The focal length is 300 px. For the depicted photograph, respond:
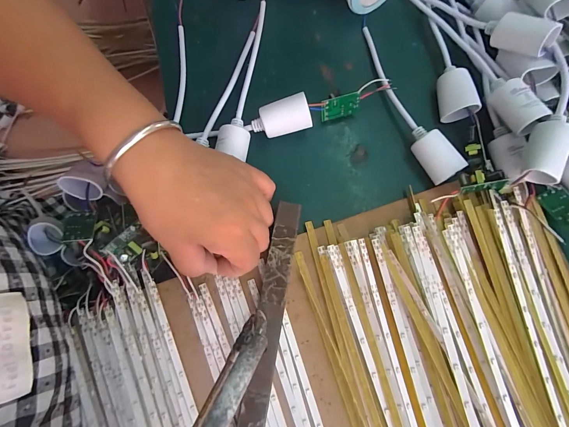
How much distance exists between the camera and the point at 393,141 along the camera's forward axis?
297 mm

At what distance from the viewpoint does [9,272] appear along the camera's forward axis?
18.1 cm

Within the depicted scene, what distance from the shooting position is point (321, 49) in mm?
318

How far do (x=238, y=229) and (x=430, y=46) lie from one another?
28.9 centimetres

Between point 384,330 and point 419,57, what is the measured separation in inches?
10.78

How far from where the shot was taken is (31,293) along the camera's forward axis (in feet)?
0.623

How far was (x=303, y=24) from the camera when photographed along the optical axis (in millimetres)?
322

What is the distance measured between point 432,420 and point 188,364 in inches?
7.41

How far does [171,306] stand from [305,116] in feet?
0.653

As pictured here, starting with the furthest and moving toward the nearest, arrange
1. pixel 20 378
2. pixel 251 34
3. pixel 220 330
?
pixel 251 34 > pixel 220 330 > pixel 20 378

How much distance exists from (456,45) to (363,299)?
0.868 ft

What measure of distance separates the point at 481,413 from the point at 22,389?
289mm

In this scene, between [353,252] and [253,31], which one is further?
[253,31]

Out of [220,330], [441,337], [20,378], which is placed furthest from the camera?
[220,330]

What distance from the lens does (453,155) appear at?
0.263 meters

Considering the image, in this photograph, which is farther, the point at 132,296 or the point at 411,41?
the point at 411,41

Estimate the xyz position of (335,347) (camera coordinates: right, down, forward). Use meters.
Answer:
(0.040, 0.106, 0.240)

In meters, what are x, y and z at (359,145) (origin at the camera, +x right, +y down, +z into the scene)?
(0.072, -0.066, 0.294)

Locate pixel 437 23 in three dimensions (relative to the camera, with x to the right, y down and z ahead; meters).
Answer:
(0.156, -0.194, 0.310)

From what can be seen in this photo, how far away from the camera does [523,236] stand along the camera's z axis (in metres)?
0.257

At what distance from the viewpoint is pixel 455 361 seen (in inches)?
8.52

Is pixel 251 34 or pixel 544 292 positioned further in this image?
pixel 251 34

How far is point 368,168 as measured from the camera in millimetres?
289
